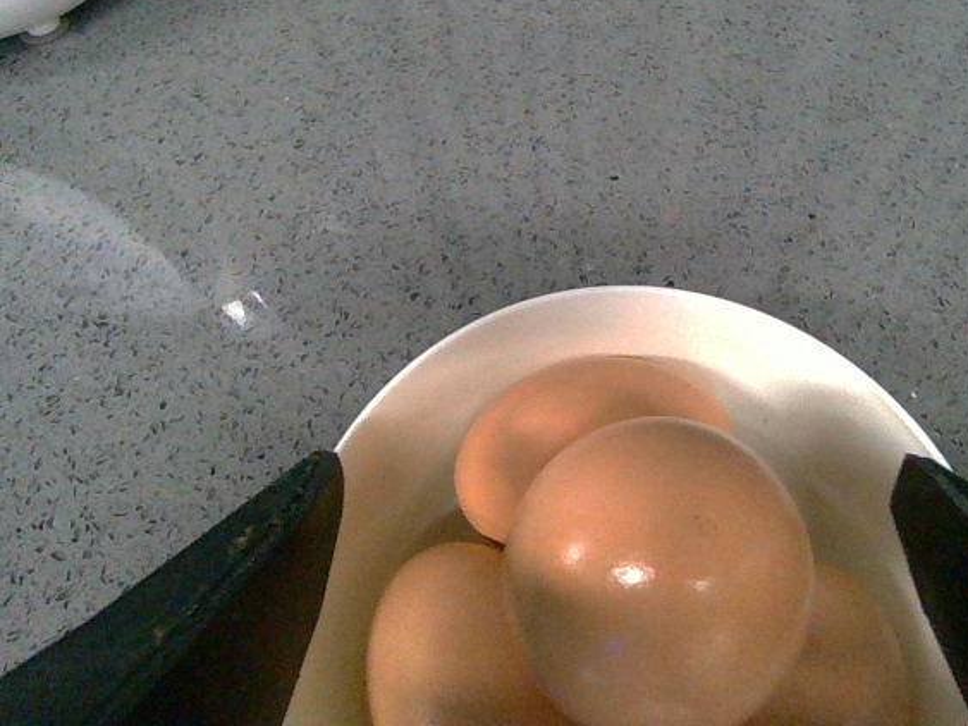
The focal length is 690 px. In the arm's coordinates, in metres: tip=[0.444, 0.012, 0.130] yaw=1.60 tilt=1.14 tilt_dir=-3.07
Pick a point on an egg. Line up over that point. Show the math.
Egg: pixel (659, 563)
Going straight down, the gripper lands at: (605, 475)
Offset right in the image ≈ 0.007 m
Offset up in the image ≈ -0.015 m
Image right, in the arm's axes = (cos(yaw), sin(yaw)) = (cos(1.60), sin(1.60)) = (-0.029, 1.000)
Image up, in the arm's axes = (-sin(yaw), cos(yaw)) = (-1.000, -0.029)
Move = offset right * image right + offset up * image up = 0.007 * (-0.029, 1.000) + (-0.015) * (-1.000, -0.029) = (0.015, 0.007) m
Goal = tip + move = (0.444, 0.012) + (0.015, 0.007) = (0.459, 0.019) m
Length of the move = sqrt(0.015^2 + 0.007^2) = 0.017 m
Already lined up (within 0.02 m)? 0.017 < 0.02, so yes
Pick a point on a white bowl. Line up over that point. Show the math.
White bowl: pixel (831, 432)
Going straight down, the gripper lands at: (605, 475)
Offset right in the image ≈ 0.044 m
Offset up in the image ≈ 0.019 m
Image right, in the arm's axes = (cos(yaw), sin(yaw)) = (cos(1.60), sin(1.60)) = (-0.029, 1.000)
Image up, in the arm's axes = (-sin(yaw), cos(yaw)) = (-1.000, -0.029)
Move = offset right * image right + offset up * image up = 0.044 * (-0.029, 1.000) + 0.019 * (-1.000, -0.029) = (-0.020, 0.043) m
Goal = tip + move = (0.444, 0.012) + (-0.020, 0.043) = (0.424, 0.055) m
Length of the move = sqrt((-0.020)^2 + 0.043^2) = 0.047 m
Already lined up (within 0.02 m)? 0.047 >= 0.02, so no
